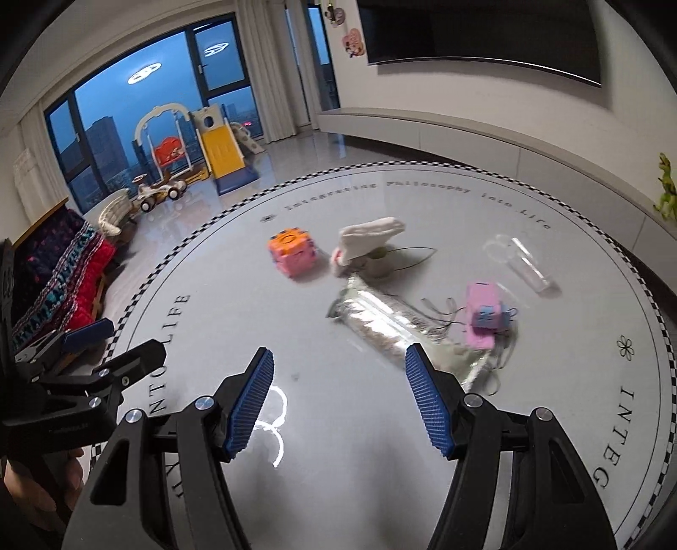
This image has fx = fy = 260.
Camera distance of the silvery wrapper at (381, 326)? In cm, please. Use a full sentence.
In camera coordinates, the silvery wrapper at (381, 326) has a depth of 19.1 cm.
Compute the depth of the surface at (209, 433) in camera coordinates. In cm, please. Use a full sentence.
The surface at (209, 433) is at a depth of 6.2 cm.
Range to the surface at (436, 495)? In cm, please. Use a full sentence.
The z-distance from the camera to the surface at (436, 495) is 11.6 cm.
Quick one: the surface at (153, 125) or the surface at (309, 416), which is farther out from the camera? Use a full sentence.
As for the surface at (309, 416) and the surface at (153, 125), the farther away is the surface at (153, 125).
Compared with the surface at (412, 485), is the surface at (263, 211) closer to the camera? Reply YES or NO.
NO
